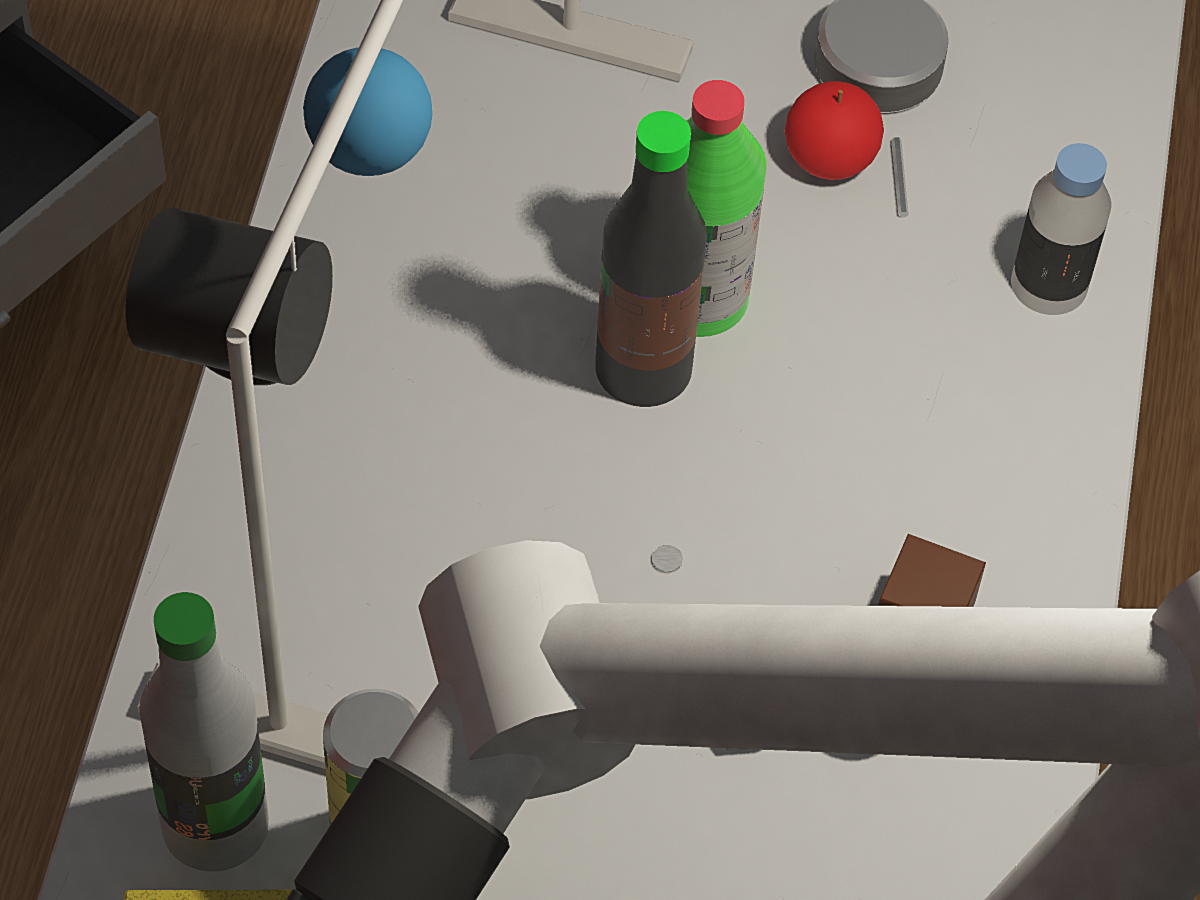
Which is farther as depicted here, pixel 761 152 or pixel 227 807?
pixel 761 152

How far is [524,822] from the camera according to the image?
1.755 metres

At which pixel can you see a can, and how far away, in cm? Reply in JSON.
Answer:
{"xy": [883, 49], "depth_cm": 202.4}

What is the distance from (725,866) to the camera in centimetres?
174.5

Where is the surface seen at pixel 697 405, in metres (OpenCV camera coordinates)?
(0.060, -0.027, 1.911)

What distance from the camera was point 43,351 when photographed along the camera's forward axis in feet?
9.858

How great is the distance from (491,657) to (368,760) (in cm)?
23.0

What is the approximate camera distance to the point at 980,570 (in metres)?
1.799

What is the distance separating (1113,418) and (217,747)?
0.619m

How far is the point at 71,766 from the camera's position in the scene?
276.7 cm

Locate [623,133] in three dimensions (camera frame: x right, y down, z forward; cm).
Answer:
(1.5, -20.5, 202.3)

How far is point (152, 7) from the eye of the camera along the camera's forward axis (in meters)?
3.241

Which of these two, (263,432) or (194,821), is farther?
(263,432)

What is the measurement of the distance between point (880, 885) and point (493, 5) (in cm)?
66.4

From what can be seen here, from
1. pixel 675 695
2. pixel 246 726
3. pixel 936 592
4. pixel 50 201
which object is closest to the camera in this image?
pixel 675 695

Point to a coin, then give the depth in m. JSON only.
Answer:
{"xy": [667, 559], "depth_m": 1.849}

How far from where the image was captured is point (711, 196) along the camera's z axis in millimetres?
1823

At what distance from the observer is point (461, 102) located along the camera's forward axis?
203.2cm

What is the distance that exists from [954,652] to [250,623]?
2.059ft
